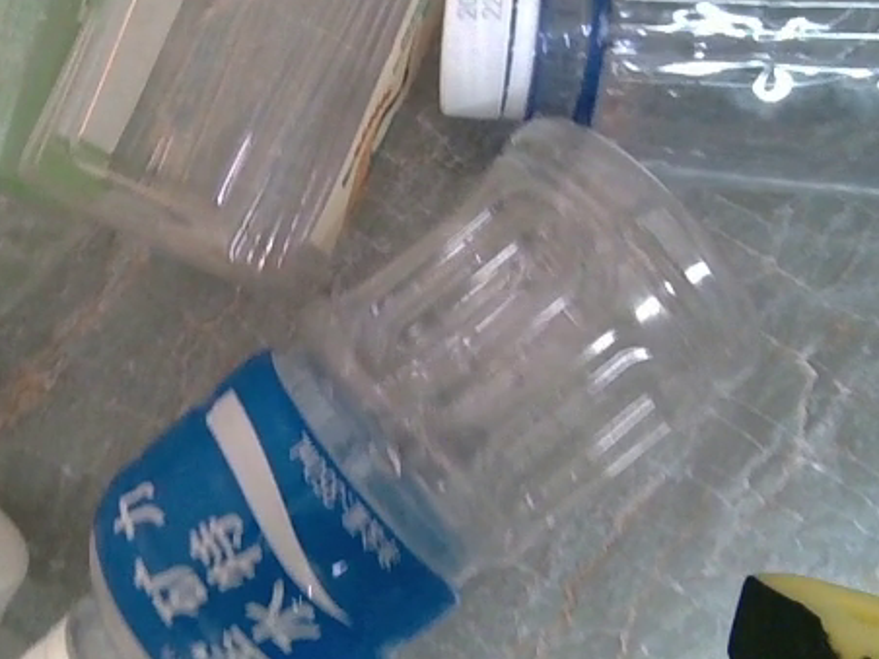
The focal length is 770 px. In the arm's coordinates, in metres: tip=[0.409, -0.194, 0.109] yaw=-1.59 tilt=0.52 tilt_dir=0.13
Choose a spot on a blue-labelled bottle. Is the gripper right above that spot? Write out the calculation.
Blue-labelled bottle: at (312, 514)
Going straight down, the gripper lands at: (372, 556)
Error right in the picture ≈ -0.009 m
Error up in the picture ≈ 0.007 m
Picture right, in the arm's axes = (cos(yaw), sin(yaw)) = (cos(-1.59), sin(-1.59)) = (-0.019, -1.000)
Picture up, in the arm's axes = (-sin(yaw), cos(yaw)) = (1.000, -0.019)
Move = error right × picture right + error up × picture up = -0.009 × (-0.019, -1.000) + 0.007 × (1.000, -0.019) = (0.007, 0.009) m
Target = tip + move = (0.409, -0.194) + (0.007, 0.009) = (0.416, -0.185) m
Distance to move = √(0.007² + 0.009²) = 0.011 m
Lined up (within 0.02 m)? 0.011 < 0.02, so yes
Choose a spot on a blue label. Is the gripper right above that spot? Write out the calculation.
Blue label: at (257, 576)
Going straight down, the gripper lands at: (372, 556)
Error right in the picture ≈ -0.019 m
Error up in the picture ≈ -0.003 m
Picture right, in the arm's axes = (cos(yaw), sin(yaw)) = (cos(-1.59), sin(-1.59)) = (-0.019, -1.000)
Picture up, in the arm's axes = (-sin(yaw), cos(yaw)) = (1.000, -0.019)
Move = error right × picture right + error up × picture up = -0.019 × (-0.019, -1.000) + (-0.003) × (1.000, -0.019) = (-0.003, 0.019) m
Target = tip + move = (0.409, -0.194) + (-0.003, 0.019) = (0.406, -0.175) m
Distance to move = √((-0.003)² + 0.019²) = 0.019 m
Lined up (within 0.02 m)? 0.019 < 0.02, so yes
